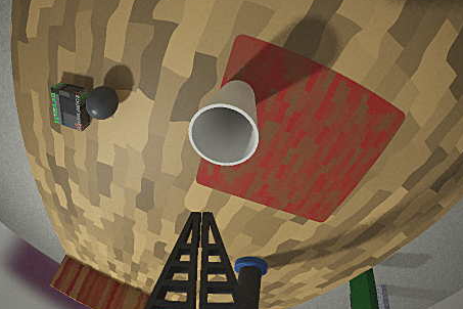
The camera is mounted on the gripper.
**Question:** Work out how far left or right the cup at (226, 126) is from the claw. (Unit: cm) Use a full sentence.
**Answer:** Relative to the jaws, the side-to-side position of the cup at (226, 126) is 1.8 cm right.

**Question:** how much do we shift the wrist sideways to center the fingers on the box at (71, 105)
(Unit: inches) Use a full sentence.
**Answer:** Measured left/right from the fingertips, the box at (71, 105) sits 9.7 in left.

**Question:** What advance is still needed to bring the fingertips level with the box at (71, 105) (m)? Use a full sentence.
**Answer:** The forward offset of the box at (71, 105) from the gripper's fingertips along the tool axis is 0.228 m.

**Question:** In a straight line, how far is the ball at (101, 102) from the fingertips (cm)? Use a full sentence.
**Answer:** The ball at (101, 102) sits 25.3 cm from the gripper's fingertips.

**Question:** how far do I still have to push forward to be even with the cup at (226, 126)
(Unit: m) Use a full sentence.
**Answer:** Along the gripper's pointing direction, the cup at (226, 126) lies ahead of the fingertips by 0.158 m.

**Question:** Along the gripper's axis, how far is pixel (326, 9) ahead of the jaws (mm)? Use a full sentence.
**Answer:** The fingertips would draw level with pixel (326, 9) after a forward move of 202 mm.

